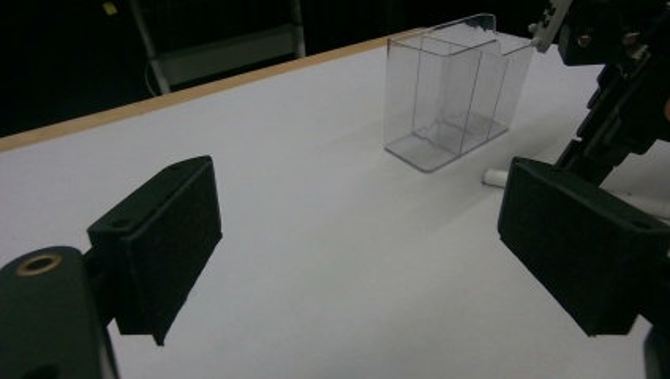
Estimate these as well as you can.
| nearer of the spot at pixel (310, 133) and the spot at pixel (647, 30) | The spot at pixel (647, 30). |
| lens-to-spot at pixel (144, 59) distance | 64 inches. |
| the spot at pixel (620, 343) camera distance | 7 inches. |
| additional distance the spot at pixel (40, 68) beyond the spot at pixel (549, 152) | 49 inches. |
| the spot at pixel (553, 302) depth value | 8 inches. |
